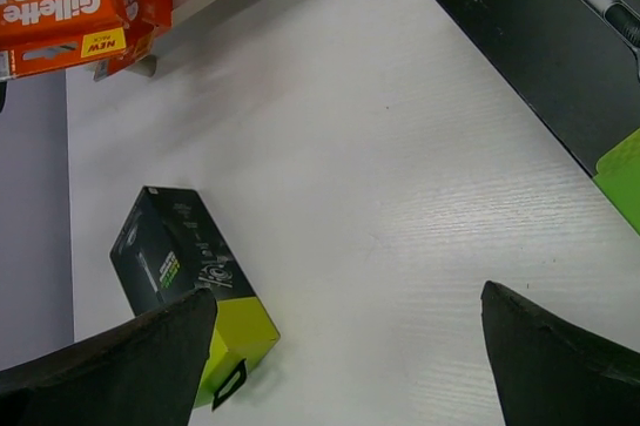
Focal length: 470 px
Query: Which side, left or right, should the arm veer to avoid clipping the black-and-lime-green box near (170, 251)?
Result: Right
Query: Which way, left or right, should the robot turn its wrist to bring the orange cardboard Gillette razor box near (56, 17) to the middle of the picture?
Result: Left
